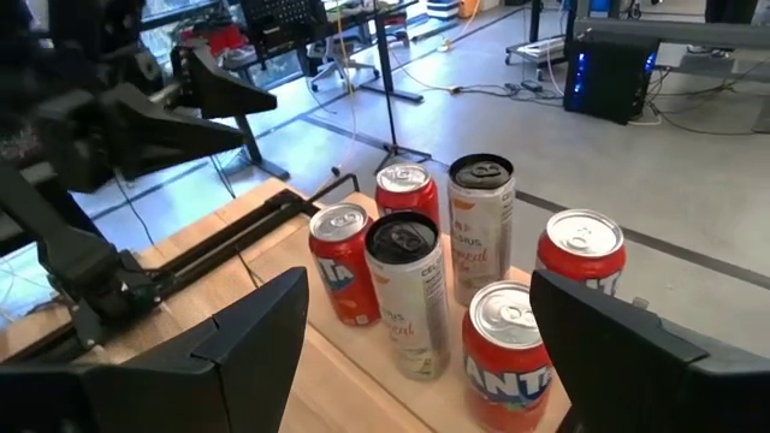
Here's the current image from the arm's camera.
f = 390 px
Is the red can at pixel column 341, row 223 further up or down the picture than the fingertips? In the picture, the red can at pixel column 341, row 223 appears further up.
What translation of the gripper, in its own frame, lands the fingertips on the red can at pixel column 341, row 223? The hand-frame displacement from the fingertips to the red can at pixel column 341, row 223 is 5.8 cm left, 7.6 cm down and 23.7 cm forward.
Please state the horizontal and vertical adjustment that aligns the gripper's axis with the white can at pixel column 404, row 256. The sideways and vertical offset from the gripper's axis to the white can at pixel column 404, row 256 is 0.3 cm left and 6.3 cm down.
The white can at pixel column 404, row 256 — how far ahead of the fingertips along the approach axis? For the fingertips to be even with the white can at pixel column 404, row 256, the arm must advance 14.2 cm.
